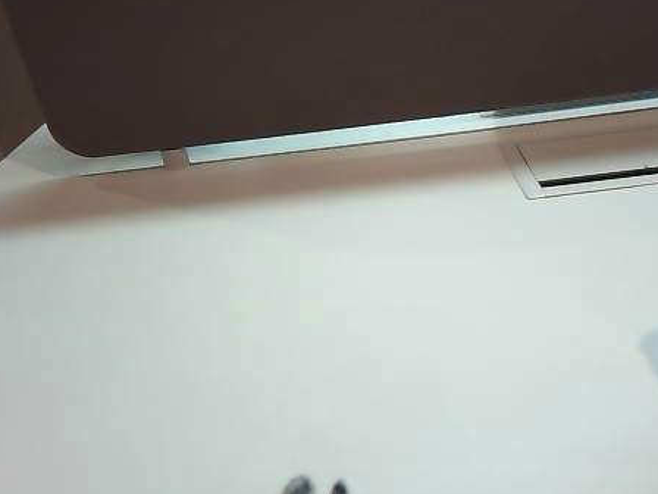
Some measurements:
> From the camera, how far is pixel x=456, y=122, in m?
0.634 metres
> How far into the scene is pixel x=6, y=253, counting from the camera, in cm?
54.9 centimetres
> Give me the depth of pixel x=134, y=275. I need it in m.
0.488 metres
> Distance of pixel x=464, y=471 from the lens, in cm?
28.7 centimetres
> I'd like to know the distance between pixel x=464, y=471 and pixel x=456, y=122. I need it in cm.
41.4 centimetres
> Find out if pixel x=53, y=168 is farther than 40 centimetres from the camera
yes
